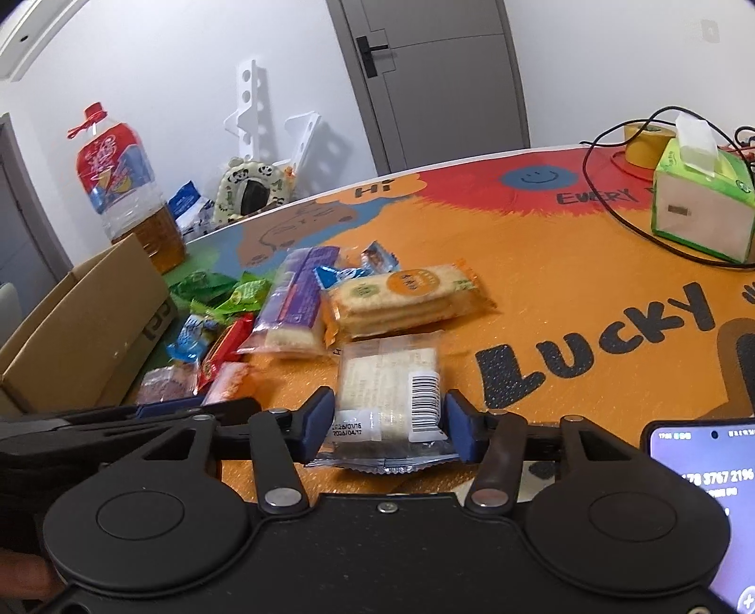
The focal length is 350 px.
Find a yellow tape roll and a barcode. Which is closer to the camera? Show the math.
Yellow tape roll: at (646, 150), depth ≈ 32.0 cm
Barcode: at (425, 387), depth ≈ 13.3 cm
Comparison: 13.3 < 32.0
Answer: barcode
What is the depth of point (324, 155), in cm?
171.8
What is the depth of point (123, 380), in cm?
23.0
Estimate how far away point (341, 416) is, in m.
0.131
